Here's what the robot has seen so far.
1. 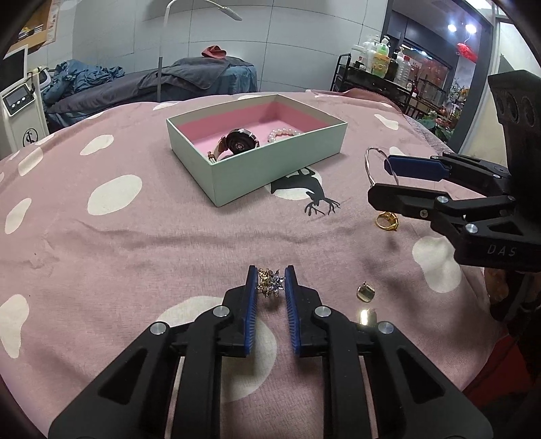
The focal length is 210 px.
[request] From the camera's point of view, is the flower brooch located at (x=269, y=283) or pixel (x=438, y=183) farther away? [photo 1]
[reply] pixel (x=438, y=183)
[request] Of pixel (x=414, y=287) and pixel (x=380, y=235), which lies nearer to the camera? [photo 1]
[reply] pixel (x=414, y=287)
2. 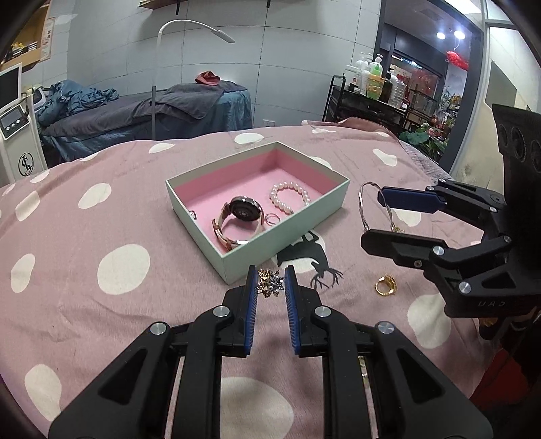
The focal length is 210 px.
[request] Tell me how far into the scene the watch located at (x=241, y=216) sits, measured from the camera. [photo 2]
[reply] around 25.7 centimetres
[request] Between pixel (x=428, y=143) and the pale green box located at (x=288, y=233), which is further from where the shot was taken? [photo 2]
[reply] pixel (x=428, y=143)
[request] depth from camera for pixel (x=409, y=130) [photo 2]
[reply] around 353.3 centimetres
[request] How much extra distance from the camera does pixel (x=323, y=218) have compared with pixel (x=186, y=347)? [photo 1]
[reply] around 12.3 centimetres
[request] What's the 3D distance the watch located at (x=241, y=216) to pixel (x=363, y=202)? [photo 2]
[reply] around 18.8 centimetres
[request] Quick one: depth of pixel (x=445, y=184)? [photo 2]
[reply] around 13.7 centimetres
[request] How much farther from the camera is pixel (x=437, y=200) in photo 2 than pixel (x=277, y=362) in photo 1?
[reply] 3.3 centimetres
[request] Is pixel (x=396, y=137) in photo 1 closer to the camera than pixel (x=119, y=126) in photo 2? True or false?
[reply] true
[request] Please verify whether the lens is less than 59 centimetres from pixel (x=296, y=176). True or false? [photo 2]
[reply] true
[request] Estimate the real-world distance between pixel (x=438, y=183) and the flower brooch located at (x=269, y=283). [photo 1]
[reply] around 30.5 centimetres
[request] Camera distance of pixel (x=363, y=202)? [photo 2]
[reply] around 30.2 centimetres
